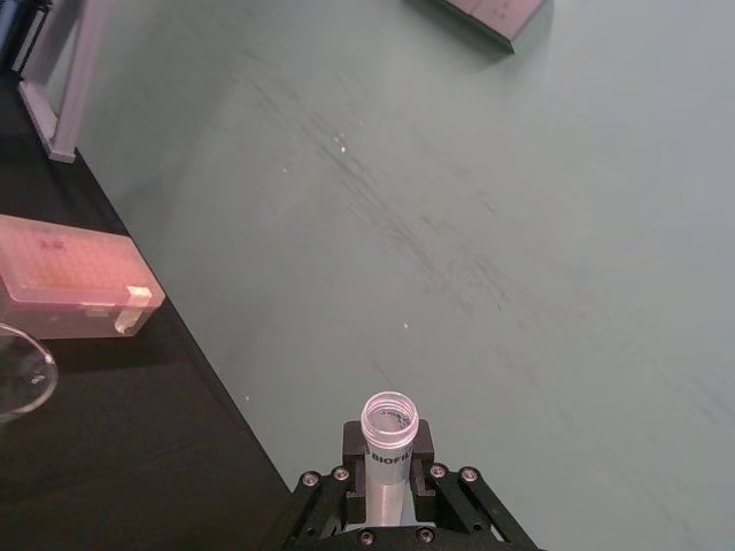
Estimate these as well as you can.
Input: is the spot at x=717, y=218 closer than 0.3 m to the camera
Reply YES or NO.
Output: NO
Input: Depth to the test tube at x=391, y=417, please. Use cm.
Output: 14.6
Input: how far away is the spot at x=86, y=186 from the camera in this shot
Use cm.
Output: 54.4
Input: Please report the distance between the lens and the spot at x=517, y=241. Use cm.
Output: 66.7
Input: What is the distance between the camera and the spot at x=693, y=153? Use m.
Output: 0.571
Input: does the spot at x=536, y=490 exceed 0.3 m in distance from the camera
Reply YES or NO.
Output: YES
